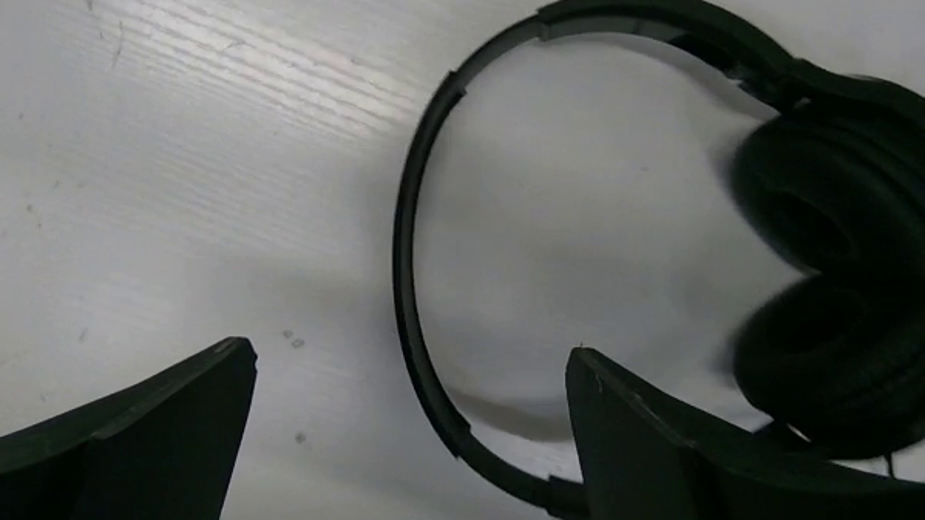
how far from the headphones near (826, 175) are the gripper tips right now
In mm, please. Just the number.
=> 130
